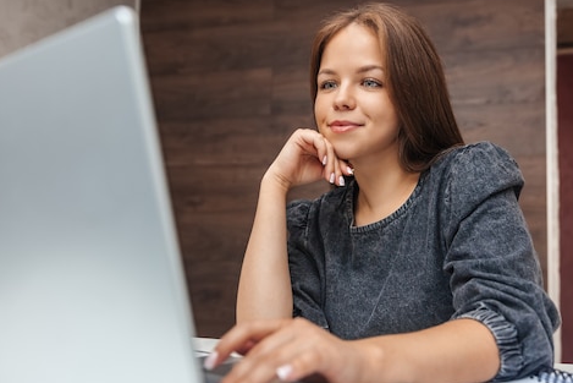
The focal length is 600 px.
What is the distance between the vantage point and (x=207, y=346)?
3.22ft

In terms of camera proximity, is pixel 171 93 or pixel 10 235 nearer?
pixel 10 235

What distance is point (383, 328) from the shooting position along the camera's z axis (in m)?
0.97

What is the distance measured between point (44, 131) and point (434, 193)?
2.31 ft

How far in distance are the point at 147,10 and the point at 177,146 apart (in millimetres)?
684

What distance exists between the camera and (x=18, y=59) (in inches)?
15.5

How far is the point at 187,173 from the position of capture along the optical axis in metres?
2.71

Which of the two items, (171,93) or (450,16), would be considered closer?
(450,16)

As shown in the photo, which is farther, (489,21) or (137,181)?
(489,21)

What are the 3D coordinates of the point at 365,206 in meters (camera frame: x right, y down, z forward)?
(0.15, 0.03, 1.13)

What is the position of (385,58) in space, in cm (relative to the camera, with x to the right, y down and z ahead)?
(17, -22, 102)

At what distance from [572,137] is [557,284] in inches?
91.7

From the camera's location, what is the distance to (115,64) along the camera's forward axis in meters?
0.33

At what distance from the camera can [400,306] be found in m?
0.95

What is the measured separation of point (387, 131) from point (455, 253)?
0.96 ft

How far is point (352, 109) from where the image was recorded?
102 cm

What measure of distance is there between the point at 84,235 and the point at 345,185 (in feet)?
2.76

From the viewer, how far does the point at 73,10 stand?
2.46m

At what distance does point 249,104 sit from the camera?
2.61 m

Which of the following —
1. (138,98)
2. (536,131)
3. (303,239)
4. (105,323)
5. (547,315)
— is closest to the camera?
(138,98)

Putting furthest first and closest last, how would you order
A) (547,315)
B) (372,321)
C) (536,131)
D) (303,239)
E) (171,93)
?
(171,93) > (536,131) > (303,239) > (372,321) > (547,315)

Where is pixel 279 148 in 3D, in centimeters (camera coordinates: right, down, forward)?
(-3, -18, 254)

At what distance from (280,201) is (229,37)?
1.78 metres
